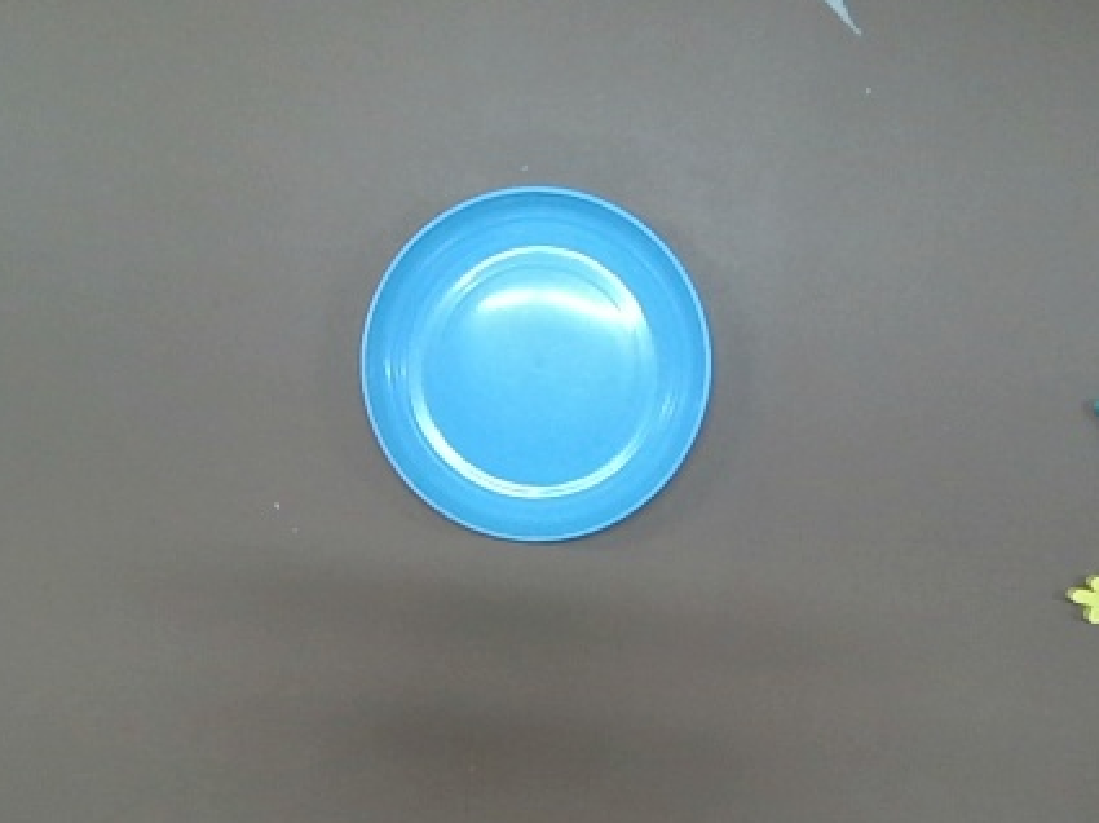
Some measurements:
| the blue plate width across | 19.6 cm |
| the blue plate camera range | 57.5 cm |
